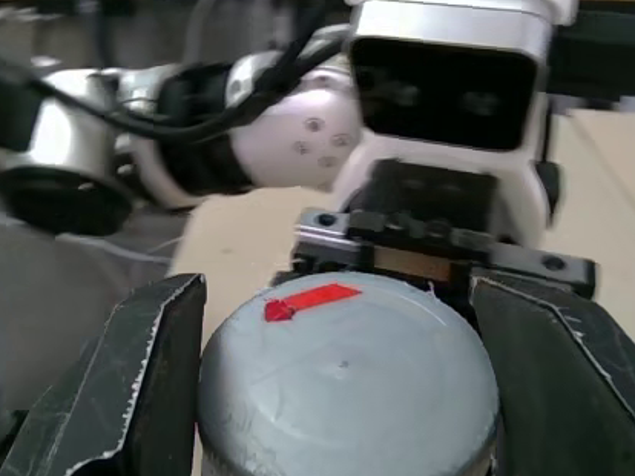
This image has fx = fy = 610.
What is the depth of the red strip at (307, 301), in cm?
10.2
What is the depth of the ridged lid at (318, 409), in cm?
8.6
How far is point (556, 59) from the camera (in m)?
0.14
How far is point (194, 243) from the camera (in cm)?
47.5
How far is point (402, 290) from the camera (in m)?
0.10
